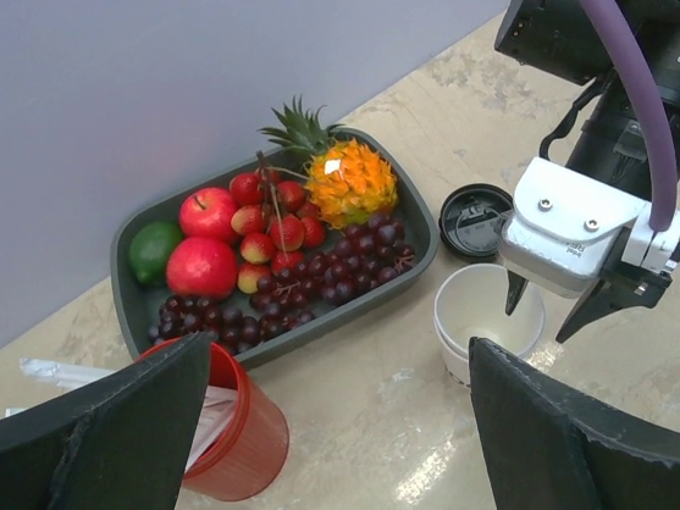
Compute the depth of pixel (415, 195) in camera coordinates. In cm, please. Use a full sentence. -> From the lens, pixel (415, 195) is about 54.4 centimeters away.
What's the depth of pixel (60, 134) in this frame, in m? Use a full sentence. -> The distance between the lens and pixel (60, 134) is 0.495 meters.
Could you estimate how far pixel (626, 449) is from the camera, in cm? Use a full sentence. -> Relative to the camera, pixel (626, 449) sits at a depth of 6.2 centimeters.
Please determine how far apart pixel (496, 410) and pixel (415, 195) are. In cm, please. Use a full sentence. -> Taking depth into account, pixel (496, 410) and pixel (415, 195) are 44.5 centimeters apart.
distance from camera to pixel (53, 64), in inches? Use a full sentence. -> The camera is separated from pixel (53, 64) by 17.9 inches.
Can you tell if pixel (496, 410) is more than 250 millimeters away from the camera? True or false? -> false
